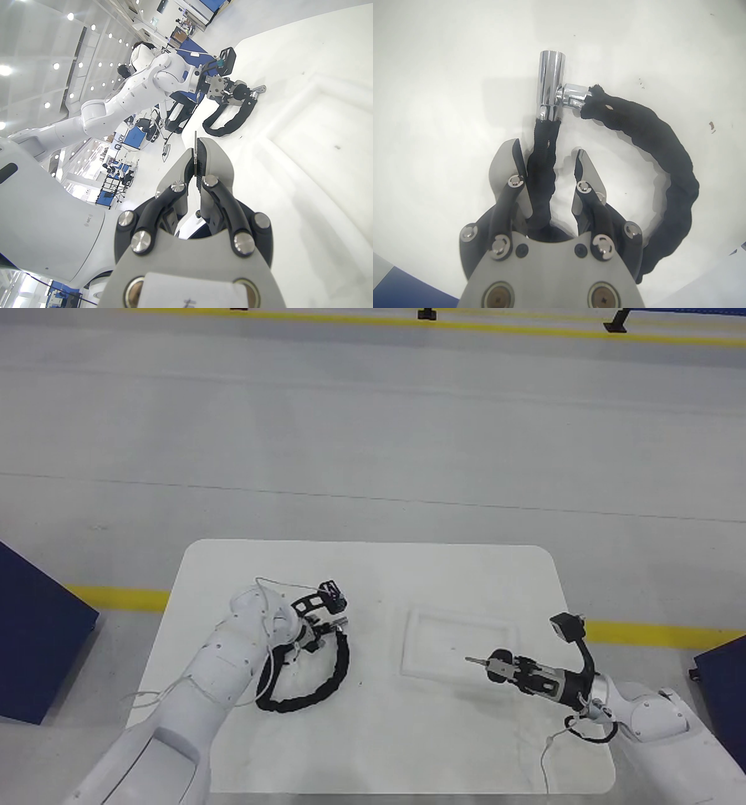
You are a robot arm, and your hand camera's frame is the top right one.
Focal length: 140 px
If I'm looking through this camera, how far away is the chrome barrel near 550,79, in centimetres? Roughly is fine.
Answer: Measured from the camera, the chrome barrel near 550,79 is 9 cm away.
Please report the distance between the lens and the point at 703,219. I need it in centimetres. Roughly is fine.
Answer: The camera is separated from the point at 703,219 by 15 cm.
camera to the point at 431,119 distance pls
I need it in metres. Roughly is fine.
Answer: Along the camera's viewing axis, the point at 431,119 is 0.13 m out.
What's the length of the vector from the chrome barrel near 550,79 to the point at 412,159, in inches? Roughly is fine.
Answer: The real-world distance between the chrome barrel near 550,79 and the point at 412,159 is approximately 7 in.
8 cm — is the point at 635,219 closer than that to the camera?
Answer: Nope
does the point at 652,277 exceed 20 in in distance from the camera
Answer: Nope
